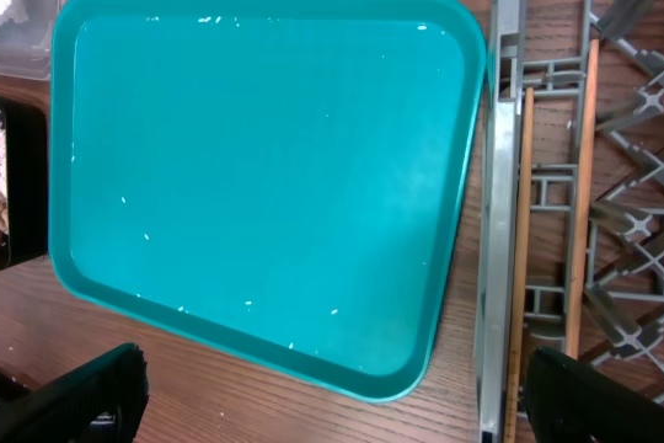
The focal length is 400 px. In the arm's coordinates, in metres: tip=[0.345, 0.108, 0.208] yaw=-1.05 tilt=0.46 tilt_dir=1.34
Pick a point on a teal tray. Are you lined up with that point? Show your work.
Teal tray: at (262, 121)
Going straight down, the gripper lands at: (434, 235)
Offset right in the image ≈ -0.145 m
Offset up in the image ≈ 0.088 m
Image right, in the arm's axes = (cos(yaw), sin(yaw)) = (cos(-1.05), sin(-1.05)) = (0.498, -0.867)
Image up, in the arm's axes = (-sin(yaw), cos(yaw)) = (0.867, 0.498)
Move = offset right × image right + offset up × image up = -0.145 × (0.498, -0.867) + 0.088 × (0.867, 0.498) = (0.004, 0.170) m
Goal = tip + move = (0.345, 0.108) + (0.004, 0.170) = (0.349, 0.278) m
Length of the move = √(0.004² + 0.170²) = 0.170 m
Lined up (within 0.02 m)? 0.170 ≥ 0.02, so no
